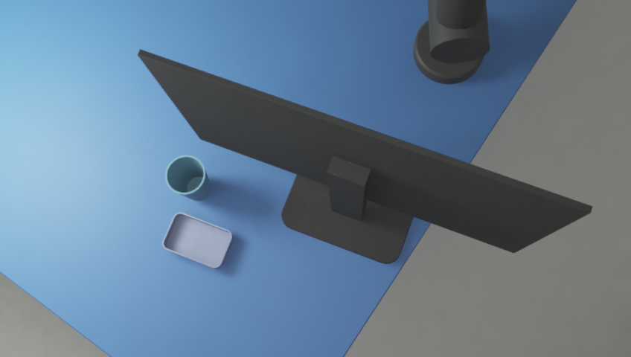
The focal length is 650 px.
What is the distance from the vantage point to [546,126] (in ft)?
6.973

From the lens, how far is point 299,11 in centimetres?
124.7

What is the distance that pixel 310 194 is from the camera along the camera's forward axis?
1.148 meters

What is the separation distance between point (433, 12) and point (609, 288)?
1.311m

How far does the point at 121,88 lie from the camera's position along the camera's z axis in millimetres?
1227

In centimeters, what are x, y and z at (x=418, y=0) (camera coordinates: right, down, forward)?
(19.7, -34.1, 124.0)

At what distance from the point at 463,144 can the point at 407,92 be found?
0.463 ft

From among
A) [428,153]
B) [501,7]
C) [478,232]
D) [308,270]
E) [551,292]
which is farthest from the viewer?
[551,292]

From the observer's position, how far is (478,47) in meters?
1.066

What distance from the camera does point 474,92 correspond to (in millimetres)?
1189

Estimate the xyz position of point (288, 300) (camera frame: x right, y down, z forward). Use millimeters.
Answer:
(-47, 211, 1115)

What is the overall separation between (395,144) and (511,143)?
4.873 ft

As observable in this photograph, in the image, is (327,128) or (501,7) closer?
(327,128)

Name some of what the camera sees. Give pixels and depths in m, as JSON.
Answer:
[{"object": "tray", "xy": [198, 240], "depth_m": 1.146}, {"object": "cup", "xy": [188, 178], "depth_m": 1.161}, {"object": "monitor", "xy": [350, 168], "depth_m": 0.877}]

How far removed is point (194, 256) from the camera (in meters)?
1.139

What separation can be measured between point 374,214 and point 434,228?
0.974 metres

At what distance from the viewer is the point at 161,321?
1.118 meters

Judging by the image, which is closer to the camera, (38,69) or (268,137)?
(268,137)
